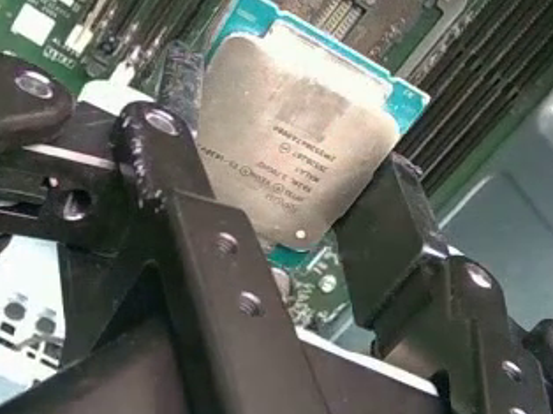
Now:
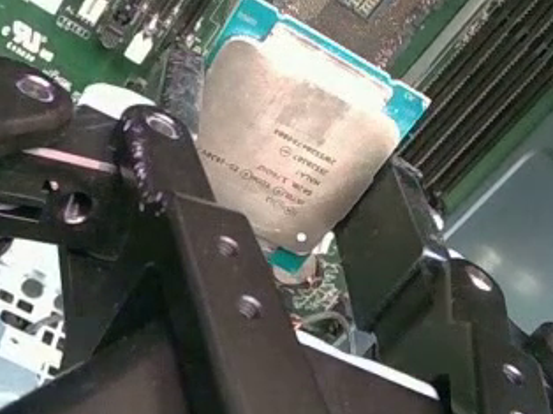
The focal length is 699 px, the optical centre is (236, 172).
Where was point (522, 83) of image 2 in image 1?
[479, 110]
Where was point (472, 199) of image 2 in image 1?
[440, 216]
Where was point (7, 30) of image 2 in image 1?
out of view
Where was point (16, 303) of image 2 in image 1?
out of view
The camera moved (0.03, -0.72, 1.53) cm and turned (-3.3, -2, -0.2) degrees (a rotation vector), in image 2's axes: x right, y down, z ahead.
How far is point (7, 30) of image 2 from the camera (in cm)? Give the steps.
Match in image 1: out of view, so can't triangulate
Depth: about 26.1 cm
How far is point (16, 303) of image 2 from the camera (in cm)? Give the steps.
Match in image 1: out of view, so can't triangulate
Depth: about 32.3 cm
